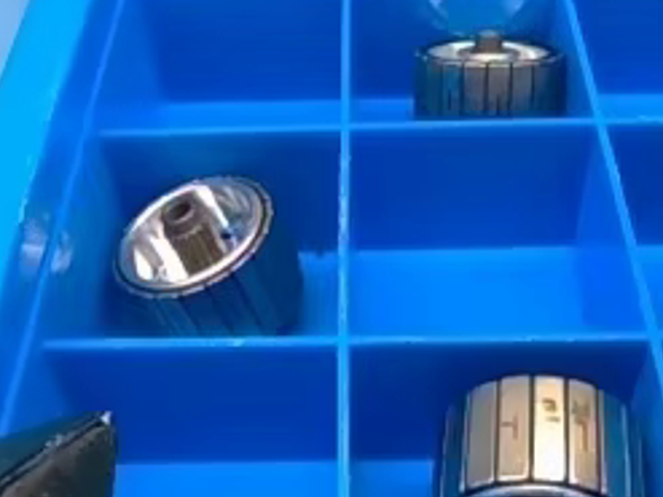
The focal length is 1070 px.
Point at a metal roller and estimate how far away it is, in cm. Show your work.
Pixel: (540, 468)
Endpoints: (436, 483), (642, 483)
Span in the image = 642 - 436 = 206 px
Real span ~ 3.1 cm
Distance = focal length * real span / span in the image = 1070 * 3.1 / 206 = 16.1 cm
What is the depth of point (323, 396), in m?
0.182
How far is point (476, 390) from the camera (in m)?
0.171
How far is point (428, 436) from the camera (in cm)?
18.9
